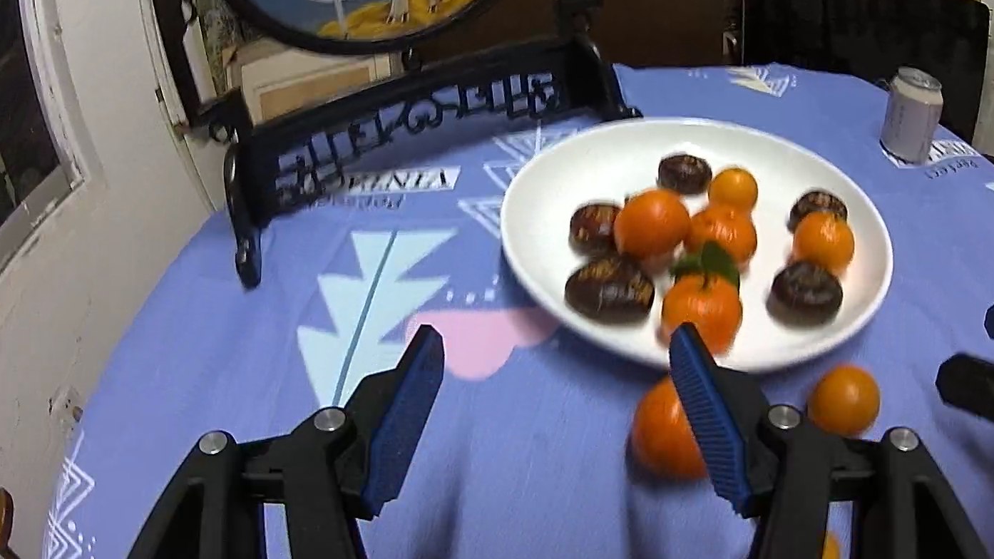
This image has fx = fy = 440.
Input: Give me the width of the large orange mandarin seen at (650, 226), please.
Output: 4.2 centimetres
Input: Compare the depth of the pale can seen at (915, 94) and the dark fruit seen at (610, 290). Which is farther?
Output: the pale can
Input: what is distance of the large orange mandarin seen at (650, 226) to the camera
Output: 22.9 centimetres
